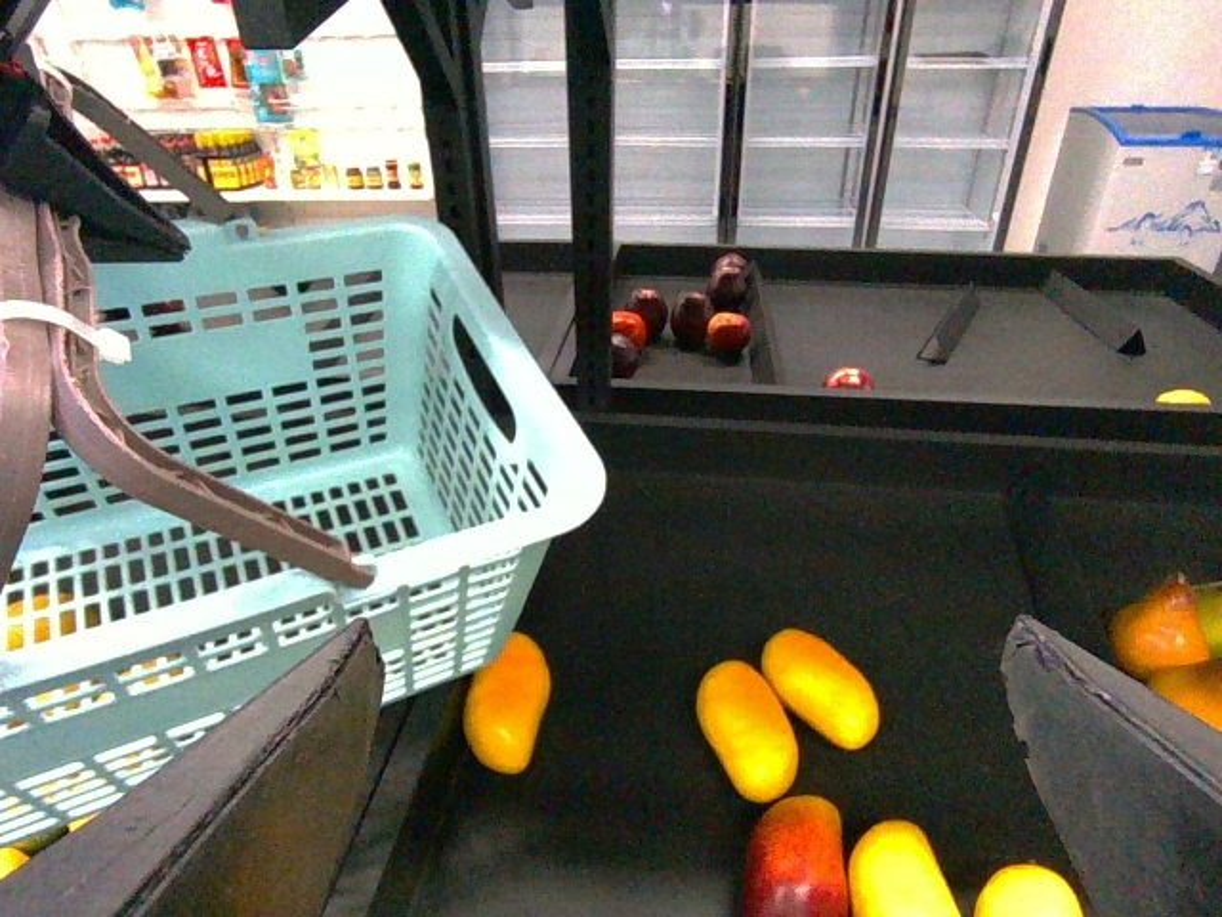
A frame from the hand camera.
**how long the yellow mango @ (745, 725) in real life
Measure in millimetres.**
~114 mm

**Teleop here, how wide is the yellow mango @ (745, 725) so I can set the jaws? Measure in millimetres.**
~61 mm

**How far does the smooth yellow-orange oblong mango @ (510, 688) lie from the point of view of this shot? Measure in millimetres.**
~605 mm

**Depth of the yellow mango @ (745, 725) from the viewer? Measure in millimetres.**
~578 mm

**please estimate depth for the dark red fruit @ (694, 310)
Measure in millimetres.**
~1186 mm

